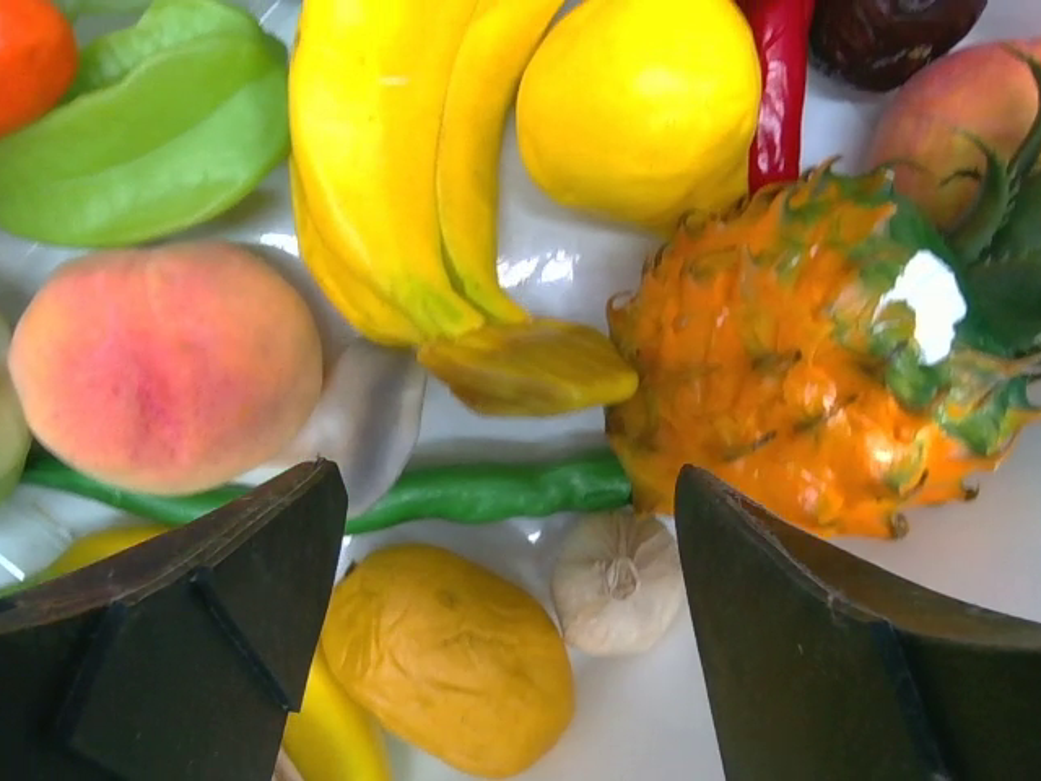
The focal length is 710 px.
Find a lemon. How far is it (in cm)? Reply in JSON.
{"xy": [638, 101], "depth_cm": 17.0}
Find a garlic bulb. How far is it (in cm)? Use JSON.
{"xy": [620, 581], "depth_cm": 21.6}
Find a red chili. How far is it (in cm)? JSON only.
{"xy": [778, 82], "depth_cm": 21.2}
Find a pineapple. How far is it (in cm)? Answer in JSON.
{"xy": [789, 391], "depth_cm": 16.0}
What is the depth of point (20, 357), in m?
0.175
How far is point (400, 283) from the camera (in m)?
0.189
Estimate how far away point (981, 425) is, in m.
0.155
